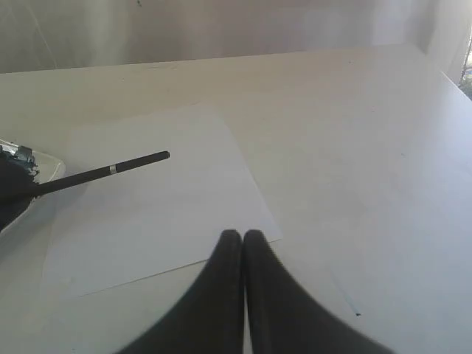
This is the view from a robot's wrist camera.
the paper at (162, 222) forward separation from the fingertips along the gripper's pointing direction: 21.5cm.
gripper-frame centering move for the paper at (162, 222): Left 7.1cm / down 10.8cm.
